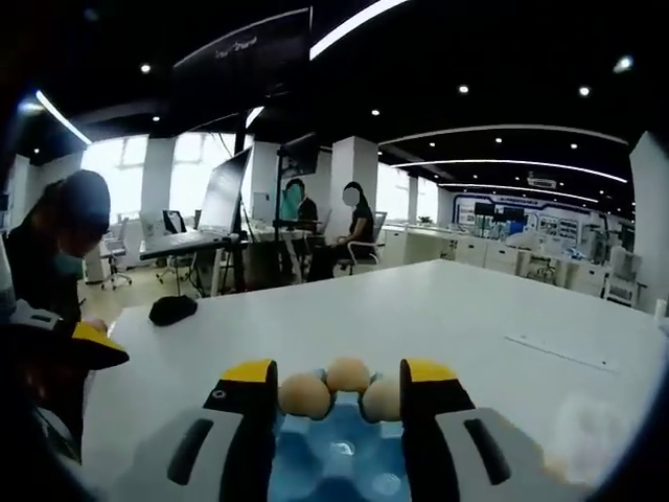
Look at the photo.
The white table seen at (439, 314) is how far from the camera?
Approximately 40.6 centimeters.
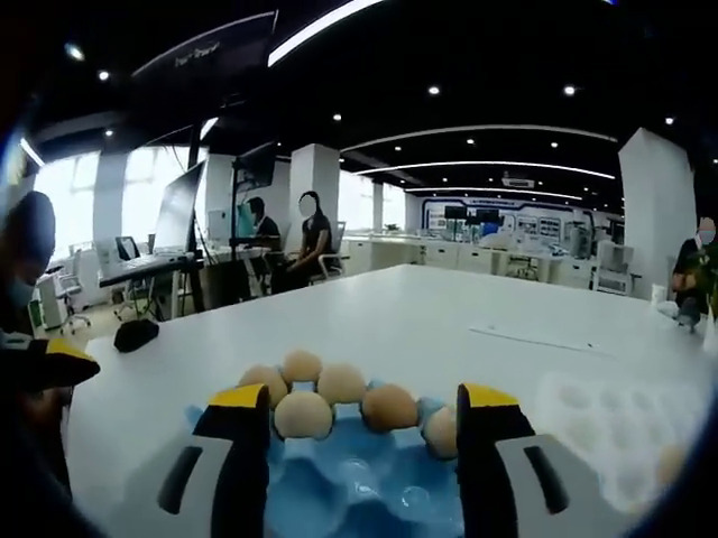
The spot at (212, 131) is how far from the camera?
Approximately 303.1 centimeters.
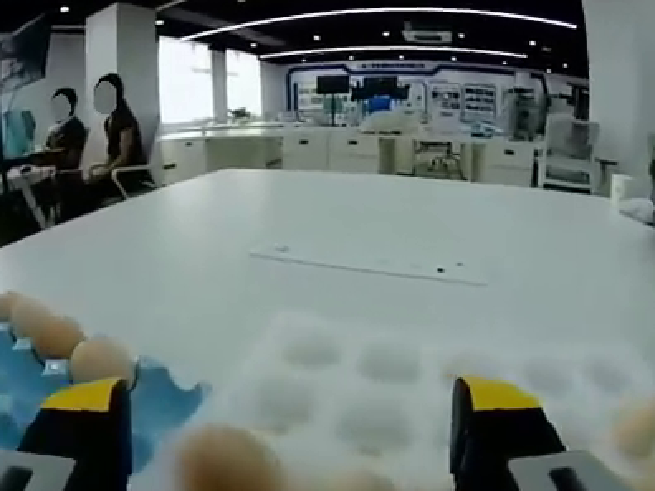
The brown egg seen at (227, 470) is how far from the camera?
Approximately 11.5 centimeters.
